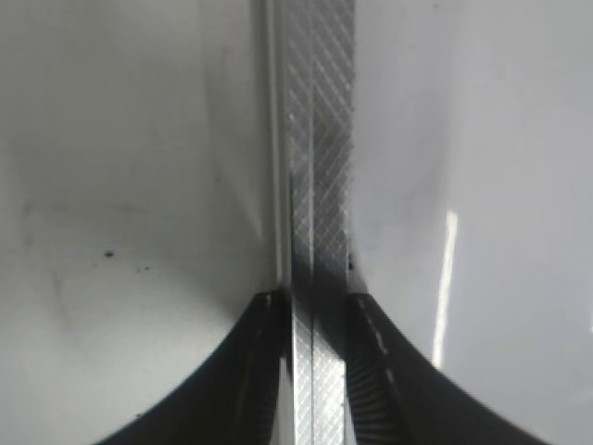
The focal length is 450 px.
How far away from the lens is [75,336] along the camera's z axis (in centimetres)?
10.4

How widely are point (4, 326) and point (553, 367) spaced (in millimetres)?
166

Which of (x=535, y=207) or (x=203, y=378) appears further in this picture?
(x=535, y=207)

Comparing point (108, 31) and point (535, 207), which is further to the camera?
point (535, 207)

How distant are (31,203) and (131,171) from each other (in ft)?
0.07

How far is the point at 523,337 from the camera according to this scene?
0.15 m

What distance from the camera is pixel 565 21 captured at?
0.11 metres

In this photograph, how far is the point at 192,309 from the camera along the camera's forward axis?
109 millimetres

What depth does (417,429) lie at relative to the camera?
0.209 ft

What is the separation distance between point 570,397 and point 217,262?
145 mm

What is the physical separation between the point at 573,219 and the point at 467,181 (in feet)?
0.15

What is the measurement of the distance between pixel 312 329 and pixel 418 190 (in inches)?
1.65

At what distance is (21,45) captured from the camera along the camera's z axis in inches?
3.30

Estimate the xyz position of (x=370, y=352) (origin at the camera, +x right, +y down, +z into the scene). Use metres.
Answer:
(0.014, 0.028, 0.089)

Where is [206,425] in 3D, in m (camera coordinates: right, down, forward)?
(-0.013, 0.031, 0.066)

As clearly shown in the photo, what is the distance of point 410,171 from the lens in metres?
0.11

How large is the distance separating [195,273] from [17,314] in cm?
3.8

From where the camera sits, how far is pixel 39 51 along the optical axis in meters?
0.08

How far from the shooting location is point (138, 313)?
0.11 metres

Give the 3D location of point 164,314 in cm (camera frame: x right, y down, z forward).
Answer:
(-3.1, 2.5, 10.8)
